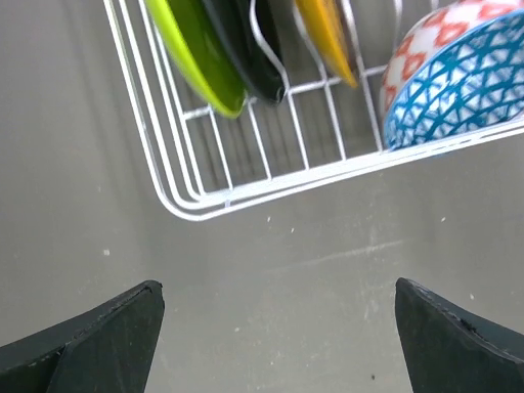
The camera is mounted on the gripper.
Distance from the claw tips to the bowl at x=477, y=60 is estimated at 0.188 m.
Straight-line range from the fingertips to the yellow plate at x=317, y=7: 0.168 m.
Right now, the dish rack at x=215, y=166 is 0.190 m from the gripper tips.
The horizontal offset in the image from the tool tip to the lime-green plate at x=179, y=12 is 0.048 m left.
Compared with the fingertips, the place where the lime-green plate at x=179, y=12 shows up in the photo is higher.
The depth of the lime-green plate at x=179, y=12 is 0.191 m.
